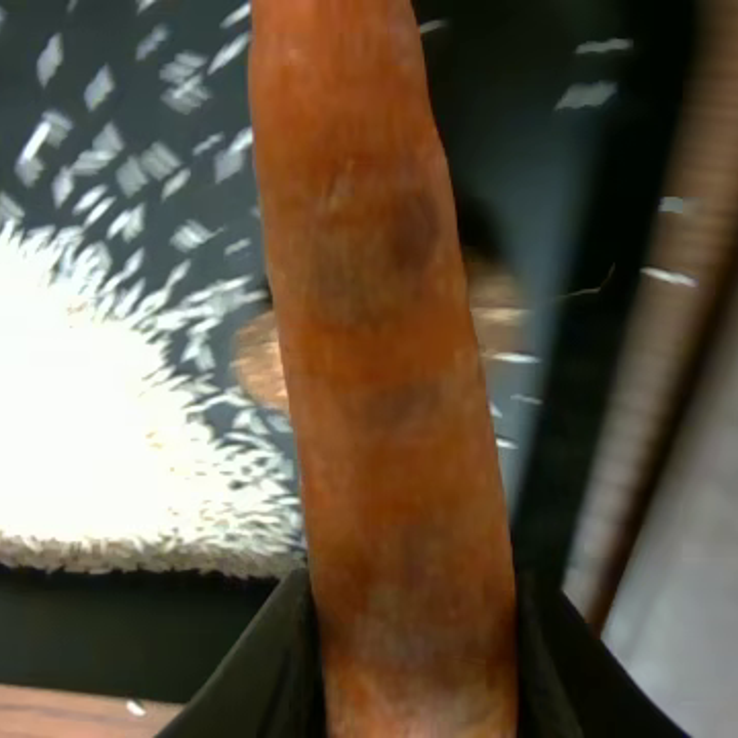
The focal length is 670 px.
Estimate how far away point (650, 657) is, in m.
0.204
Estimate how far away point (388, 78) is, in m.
0.083
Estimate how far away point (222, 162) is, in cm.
15.2
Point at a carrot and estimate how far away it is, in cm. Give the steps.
Location: (413, 585)
Edge pixels: (287, 380), (478, 355)
Span in pixels = sqrt((478 - 287)^2 + (380 - 355)^2) = 193 px
Real span ≈ 2.5 cm
Distance from the camera = focal length * real span / span in pixels = 670 * 2.5 / 193 = 8.7 cm
